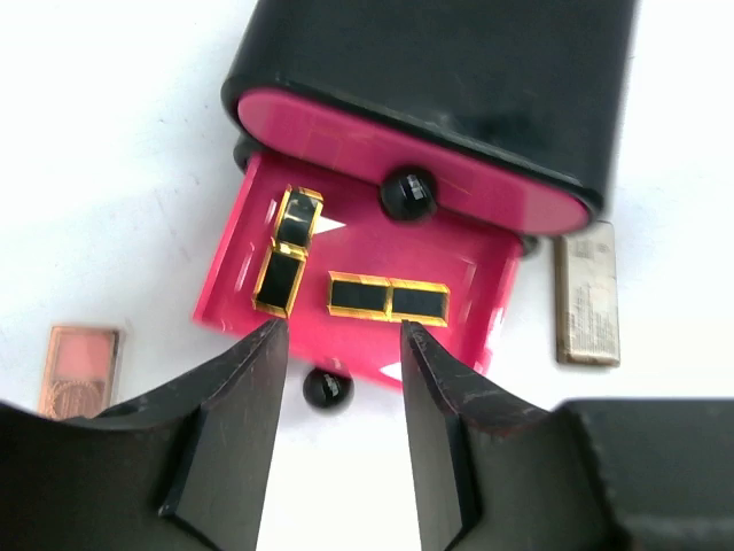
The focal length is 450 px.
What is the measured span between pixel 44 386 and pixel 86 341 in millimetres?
39

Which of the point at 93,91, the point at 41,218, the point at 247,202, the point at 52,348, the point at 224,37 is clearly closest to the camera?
the point at 247,202

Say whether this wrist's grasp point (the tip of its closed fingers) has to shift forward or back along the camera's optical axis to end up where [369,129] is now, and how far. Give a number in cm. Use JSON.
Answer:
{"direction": "forward", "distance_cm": 4.8}

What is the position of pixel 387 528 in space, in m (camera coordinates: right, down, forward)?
(0.021, 0.184, 0.331)

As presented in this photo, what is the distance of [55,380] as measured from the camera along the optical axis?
1.008 feet

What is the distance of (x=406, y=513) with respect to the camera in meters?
0.335

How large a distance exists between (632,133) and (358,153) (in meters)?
0.356

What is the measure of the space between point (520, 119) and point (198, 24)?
1.033 feet

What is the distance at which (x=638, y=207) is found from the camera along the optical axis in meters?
0.423

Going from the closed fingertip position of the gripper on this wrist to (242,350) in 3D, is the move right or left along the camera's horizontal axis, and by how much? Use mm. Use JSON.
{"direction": "left", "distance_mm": 23}

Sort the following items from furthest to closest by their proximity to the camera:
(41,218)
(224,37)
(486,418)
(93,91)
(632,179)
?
(632,179)
(224,37)
(93,91)
(41,218)
(486,418)

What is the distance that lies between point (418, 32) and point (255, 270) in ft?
0.509

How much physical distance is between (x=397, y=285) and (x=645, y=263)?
278 millimetres

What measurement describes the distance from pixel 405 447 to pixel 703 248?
0.344 meters

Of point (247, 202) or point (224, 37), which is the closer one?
point (247, 202)

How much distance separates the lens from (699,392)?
396 millimetres

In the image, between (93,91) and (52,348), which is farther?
(93,91)

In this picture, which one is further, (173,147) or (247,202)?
(173,147)

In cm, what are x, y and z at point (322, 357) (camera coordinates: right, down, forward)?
(-2.1, 4.6, 26.9)

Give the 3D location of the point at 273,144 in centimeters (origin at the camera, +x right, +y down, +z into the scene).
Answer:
(-4.5, -7.1, 23.6)

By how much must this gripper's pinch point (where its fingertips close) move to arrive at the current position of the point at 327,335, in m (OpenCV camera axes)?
(-0.014, 0.017, 0.127)

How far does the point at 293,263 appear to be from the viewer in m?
0.263

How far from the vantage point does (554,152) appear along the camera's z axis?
0.199 m

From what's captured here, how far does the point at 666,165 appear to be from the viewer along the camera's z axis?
438mm

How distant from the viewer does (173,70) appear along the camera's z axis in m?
0.371

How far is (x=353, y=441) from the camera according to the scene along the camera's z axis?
33.9cm

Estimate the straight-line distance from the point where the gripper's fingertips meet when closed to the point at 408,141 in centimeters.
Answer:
9.5
